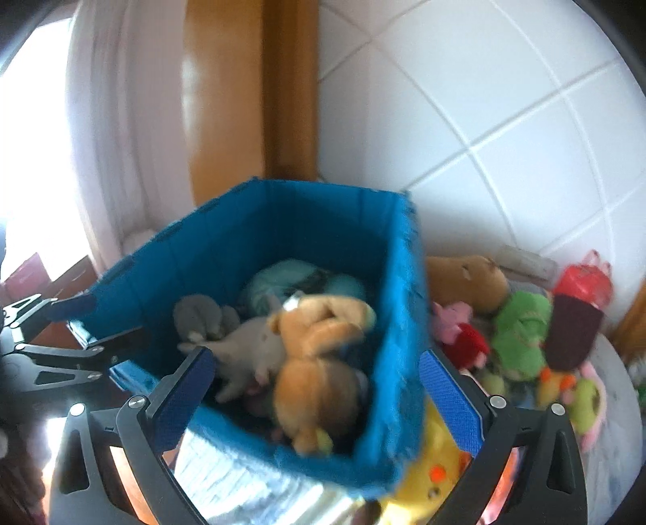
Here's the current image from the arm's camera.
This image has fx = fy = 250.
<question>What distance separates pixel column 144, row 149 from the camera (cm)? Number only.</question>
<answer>89.6</answer>
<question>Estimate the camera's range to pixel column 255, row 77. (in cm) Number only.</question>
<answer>47.3</answer>
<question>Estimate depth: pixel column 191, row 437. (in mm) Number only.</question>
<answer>360</answer>
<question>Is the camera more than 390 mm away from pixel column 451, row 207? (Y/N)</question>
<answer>Y</answer>
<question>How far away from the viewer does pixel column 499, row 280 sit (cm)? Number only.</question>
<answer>52.7</answer>
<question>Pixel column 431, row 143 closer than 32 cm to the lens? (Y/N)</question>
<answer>N</answer>
